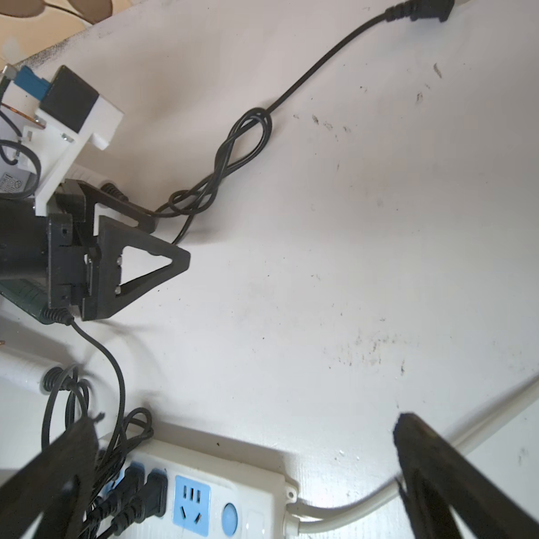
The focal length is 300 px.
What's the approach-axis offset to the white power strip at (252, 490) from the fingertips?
2.6 inches
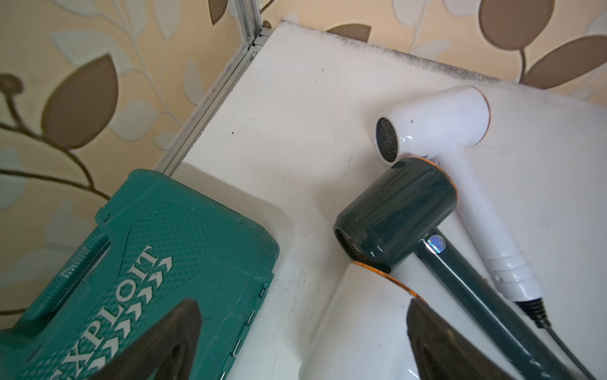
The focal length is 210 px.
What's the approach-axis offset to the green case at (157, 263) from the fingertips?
3.6 inches
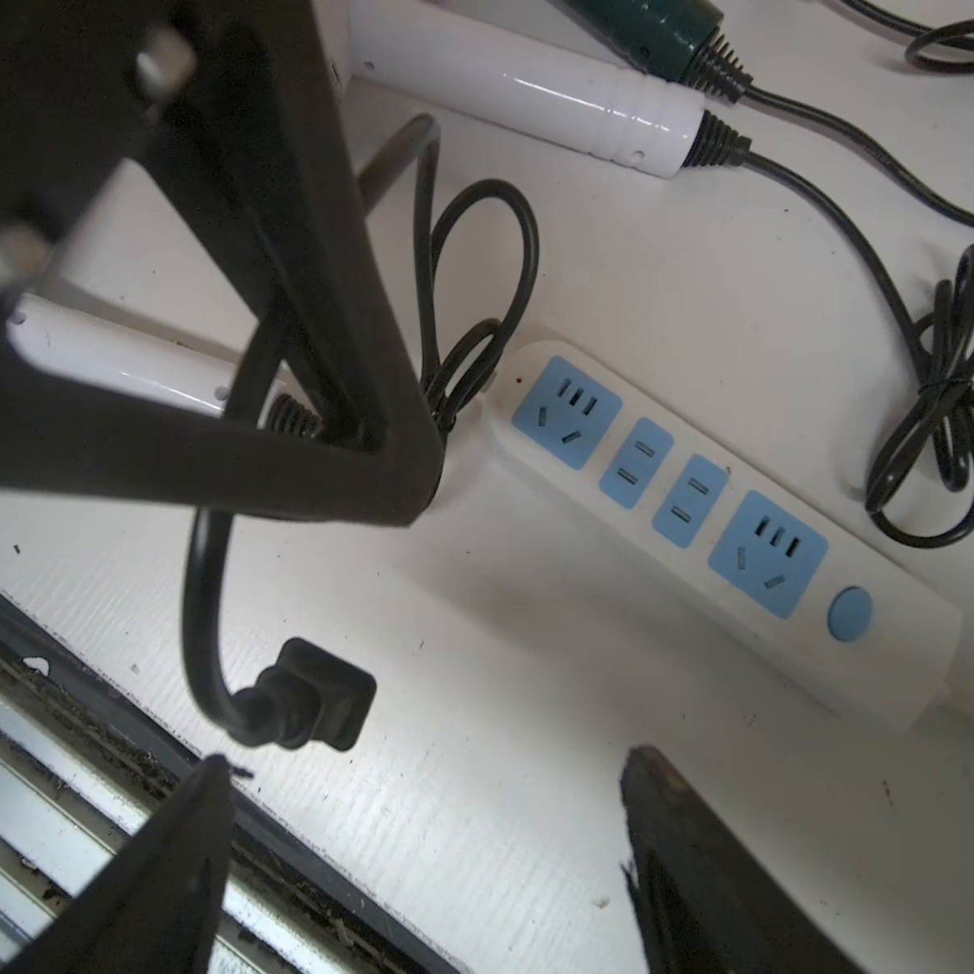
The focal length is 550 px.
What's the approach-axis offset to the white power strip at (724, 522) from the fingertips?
4.7 inches
